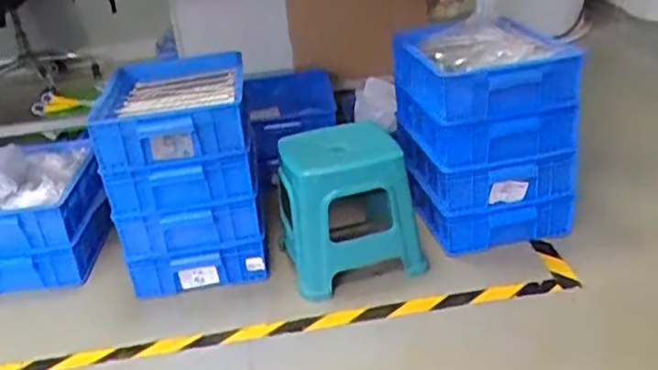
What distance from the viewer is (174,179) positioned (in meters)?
1.280

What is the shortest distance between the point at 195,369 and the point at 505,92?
760 millimetres

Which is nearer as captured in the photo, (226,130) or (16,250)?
(226,130)

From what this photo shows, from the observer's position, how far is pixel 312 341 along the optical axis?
49.94 inches

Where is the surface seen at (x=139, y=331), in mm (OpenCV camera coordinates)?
(-396, 306, 1440)

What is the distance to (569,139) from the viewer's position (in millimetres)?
1436

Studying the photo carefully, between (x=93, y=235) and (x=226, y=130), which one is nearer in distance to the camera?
(x=226, y=130)

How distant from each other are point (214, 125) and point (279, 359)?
0.441 meters

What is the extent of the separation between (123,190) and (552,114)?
33.59 inches

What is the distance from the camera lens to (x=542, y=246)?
4.772ft

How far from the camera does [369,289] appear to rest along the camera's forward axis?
4.502 feet

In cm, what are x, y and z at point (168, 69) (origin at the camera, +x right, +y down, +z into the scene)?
(-33.1, -23.9, 141.9)

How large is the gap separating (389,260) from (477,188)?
0.738 feet

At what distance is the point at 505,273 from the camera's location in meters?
1.390

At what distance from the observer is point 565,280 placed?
52.76 inches

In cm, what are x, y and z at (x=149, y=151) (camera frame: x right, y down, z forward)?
(-32.6, -6.1, 125.4)

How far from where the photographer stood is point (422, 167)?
1343 millimetres

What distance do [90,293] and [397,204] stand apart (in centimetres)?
66.2

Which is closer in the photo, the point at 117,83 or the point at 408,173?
the point at 408,173

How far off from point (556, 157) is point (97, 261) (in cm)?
98.4

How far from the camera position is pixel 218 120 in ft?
3.978
